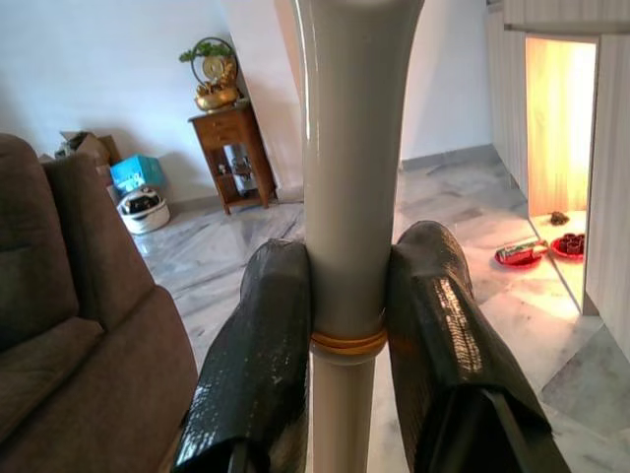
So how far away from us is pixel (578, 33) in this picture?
Somewhere near 104.8 cm.
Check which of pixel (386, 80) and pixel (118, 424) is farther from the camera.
That would be pixel (118, 424).
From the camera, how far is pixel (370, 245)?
Roughly 8.8 cm.
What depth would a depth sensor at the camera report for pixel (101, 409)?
Close to 88.3 cm.
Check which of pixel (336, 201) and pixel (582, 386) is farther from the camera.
pixel (582, 386)
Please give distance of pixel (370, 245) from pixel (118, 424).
Approximately 105.2 cm.
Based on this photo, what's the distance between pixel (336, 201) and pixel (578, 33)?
They're about 128.6 cm apart.
